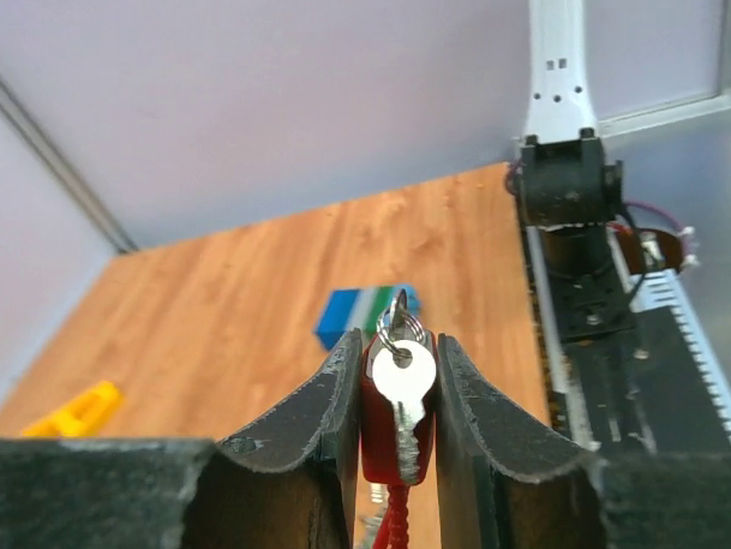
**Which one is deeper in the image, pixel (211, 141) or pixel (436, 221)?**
Pixel (211, 141).

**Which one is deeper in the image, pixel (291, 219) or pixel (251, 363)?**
Pixel (291, 219).

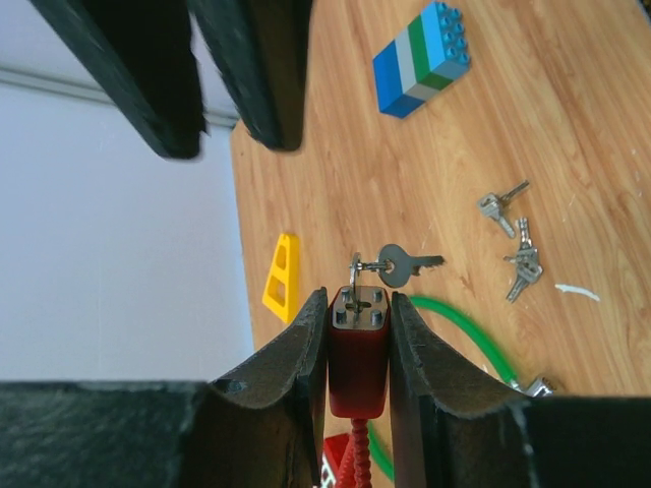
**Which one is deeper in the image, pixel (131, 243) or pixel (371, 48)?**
Pixel (131, 243).

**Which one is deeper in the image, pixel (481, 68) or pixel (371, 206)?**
Pixel (371, 206).

